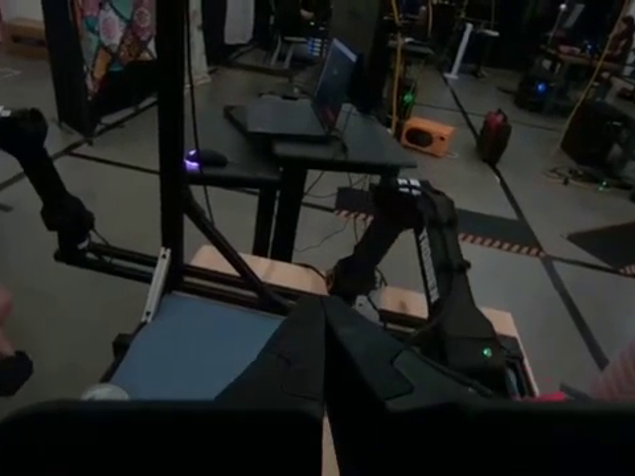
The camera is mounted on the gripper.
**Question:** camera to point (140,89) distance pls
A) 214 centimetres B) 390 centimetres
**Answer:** B

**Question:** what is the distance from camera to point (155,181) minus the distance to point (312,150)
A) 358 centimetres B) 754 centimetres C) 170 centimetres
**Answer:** C

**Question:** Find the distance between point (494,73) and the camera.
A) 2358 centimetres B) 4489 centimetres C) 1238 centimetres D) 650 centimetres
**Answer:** D

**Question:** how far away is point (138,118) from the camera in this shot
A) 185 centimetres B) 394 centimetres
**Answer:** B

